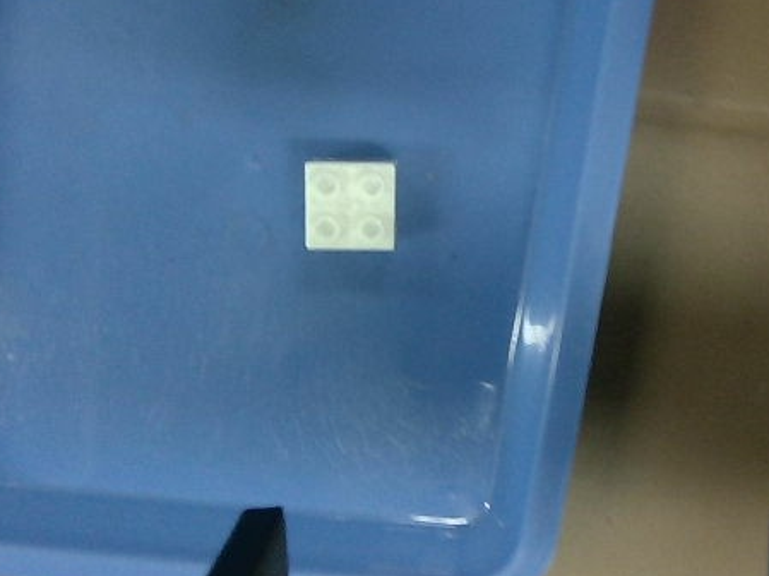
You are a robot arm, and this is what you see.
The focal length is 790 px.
How far is the blue tray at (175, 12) in front of your fingers, counting only the gripper's forward direction? Reply in plain English. -> Looks like 16.9 centimeters.
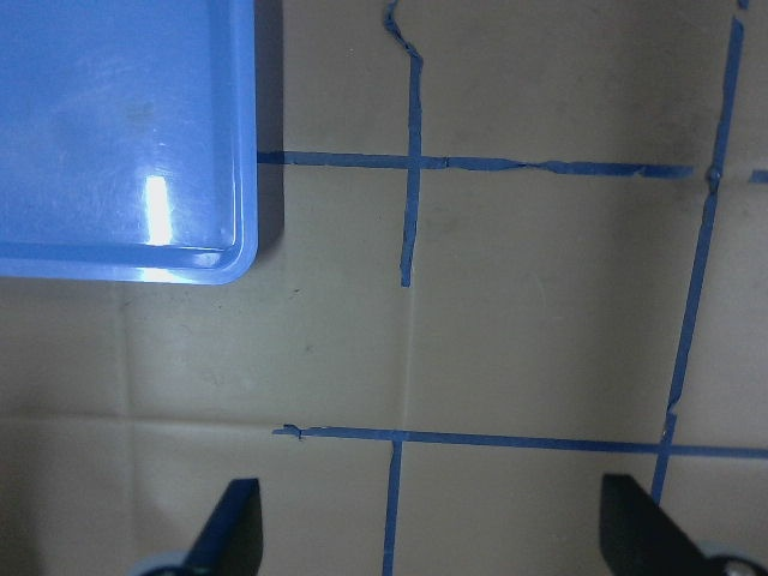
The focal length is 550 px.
How far is the blue tray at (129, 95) in front of your fingers, counting only the gripper's forward direction? Reply in plain English. -> Looks like 29.2 centimeters.
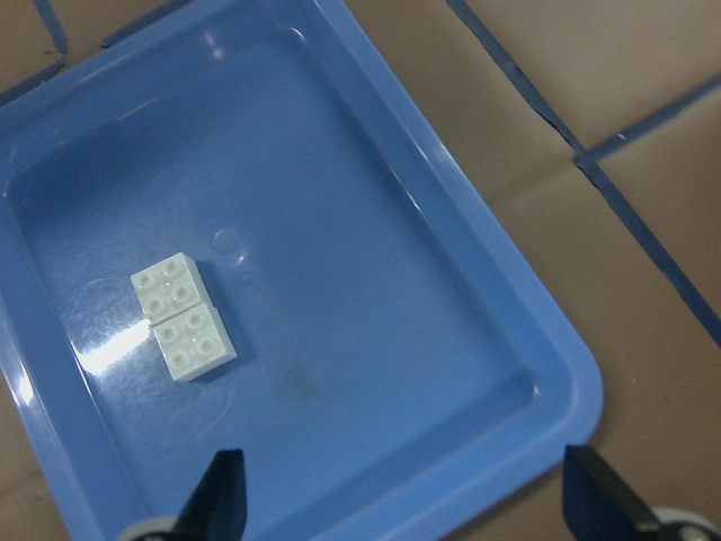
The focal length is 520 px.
How far is the blue tray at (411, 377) in front of your fingers, counting only the gripper's forward direction? Reply in plain English. -> Looks like 12.6 centimeters.
